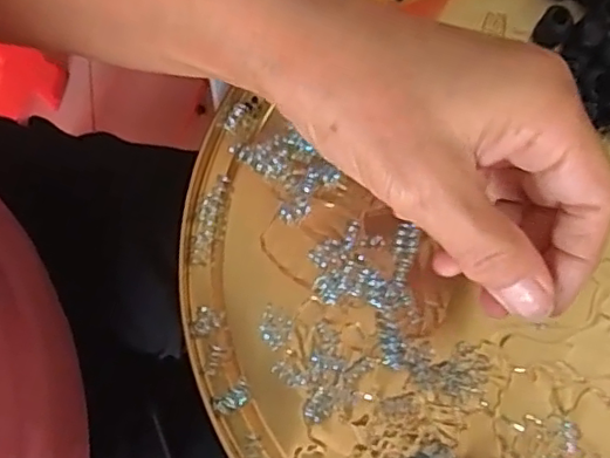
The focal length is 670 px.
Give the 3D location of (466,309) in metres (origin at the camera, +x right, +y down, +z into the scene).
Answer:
(0.072, 0.036, 0.293)

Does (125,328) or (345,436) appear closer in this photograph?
(345,436)

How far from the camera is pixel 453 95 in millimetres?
197

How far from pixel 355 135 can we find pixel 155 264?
0.253m

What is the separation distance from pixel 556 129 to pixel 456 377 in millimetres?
125

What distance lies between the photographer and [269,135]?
304 mm

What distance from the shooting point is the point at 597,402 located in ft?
0.933

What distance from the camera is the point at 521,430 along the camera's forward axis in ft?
0.919

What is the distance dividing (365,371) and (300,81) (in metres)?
0.133

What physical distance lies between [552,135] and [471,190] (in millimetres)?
28

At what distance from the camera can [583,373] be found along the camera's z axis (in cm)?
28.7

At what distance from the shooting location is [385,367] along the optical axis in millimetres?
282

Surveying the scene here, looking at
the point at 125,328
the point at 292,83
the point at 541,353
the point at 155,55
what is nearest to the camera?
the point at 292,83

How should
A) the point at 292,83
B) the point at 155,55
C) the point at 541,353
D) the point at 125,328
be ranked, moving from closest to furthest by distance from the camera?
the point at 292,83, the point at 155,55, the point at 541,353, the point at 125,328

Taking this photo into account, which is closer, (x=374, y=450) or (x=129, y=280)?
(x=374, y=450)

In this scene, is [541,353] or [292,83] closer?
[292,83]

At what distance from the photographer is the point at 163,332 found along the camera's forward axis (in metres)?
0.425

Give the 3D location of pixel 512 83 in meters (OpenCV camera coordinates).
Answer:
(0.061, -0.043, 0.198)

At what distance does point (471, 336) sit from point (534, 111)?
4.79 inches

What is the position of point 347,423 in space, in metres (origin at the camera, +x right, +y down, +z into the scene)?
(0.018, 0.082, 0.277)

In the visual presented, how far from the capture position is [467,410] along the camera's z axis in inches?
11.03

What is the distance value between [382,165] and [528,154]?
46 millimetres

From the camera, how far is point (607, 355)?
0.289 m
